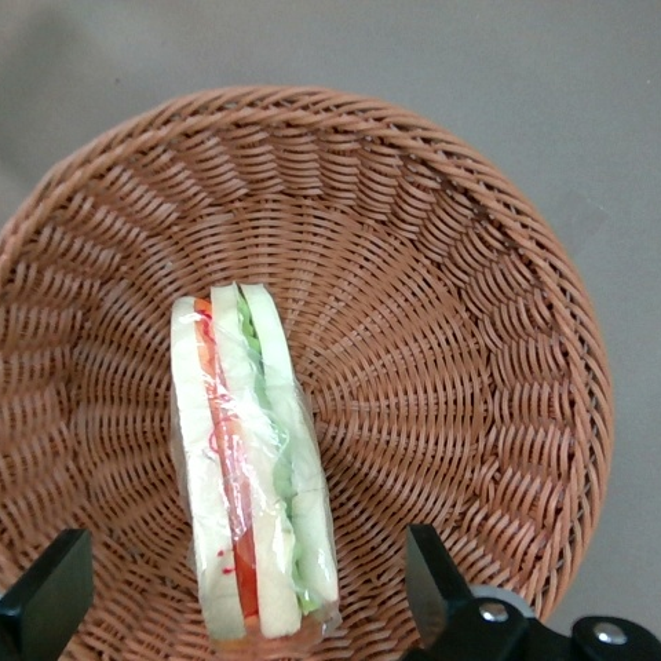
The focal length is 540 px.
> Could you check if the basket at pixel (448, 350) is to the left or right of the sandwich in this image?
Right.
> With this view, which vertical direction should the gripper go to line up with the basket at pixel (448, 350)?
Up.
> Considering only the image's vertical axis, to reach the sandwich, which way does the basket at pixel (448, 350) need to move?
Down.
